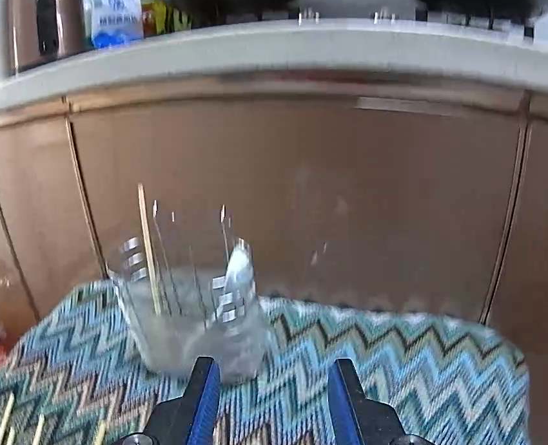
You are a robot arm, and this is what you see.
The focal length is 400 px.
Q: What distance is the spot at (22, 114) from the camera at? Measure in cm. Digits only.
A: 52.0
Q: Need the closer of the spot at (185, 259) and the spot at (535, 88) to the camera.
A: spot at (535, 88)
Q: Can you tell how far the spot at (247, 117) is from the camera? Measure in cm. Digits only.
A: 42.4
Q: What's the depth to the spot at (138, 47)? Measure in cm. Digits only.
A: 41.7
